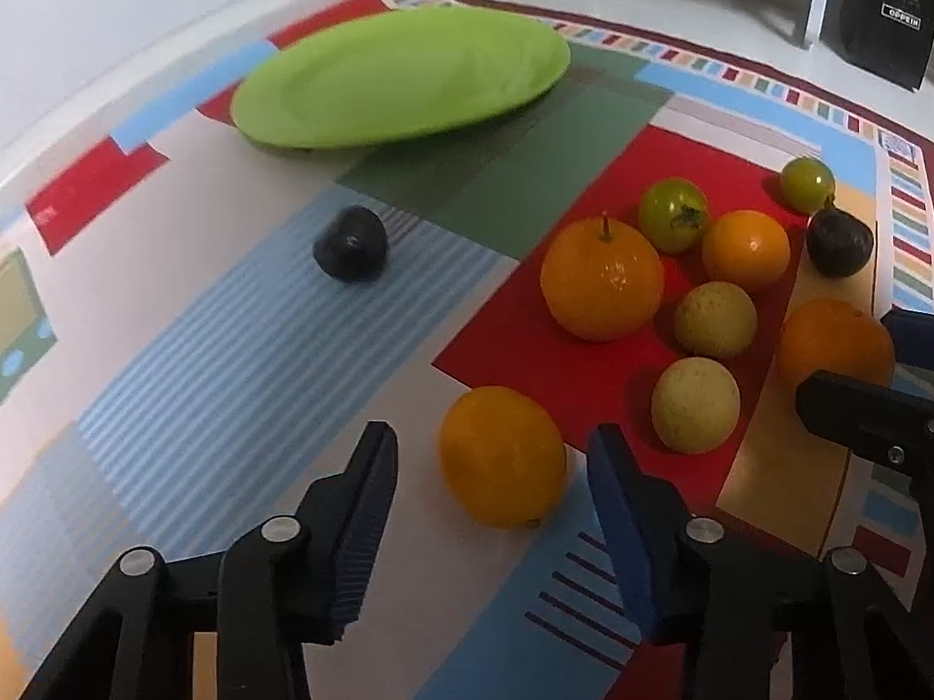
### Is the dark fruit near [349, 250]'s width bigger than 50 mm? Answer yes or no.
no

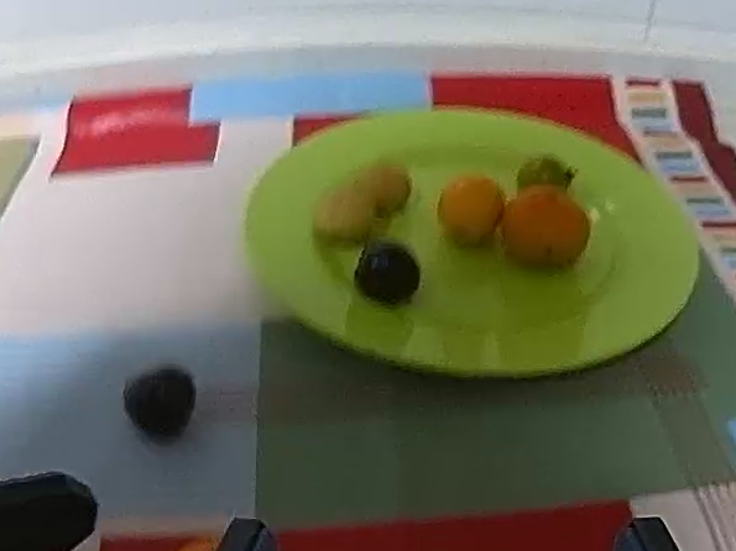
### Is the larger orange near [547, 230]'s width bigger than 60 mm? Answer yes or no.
no

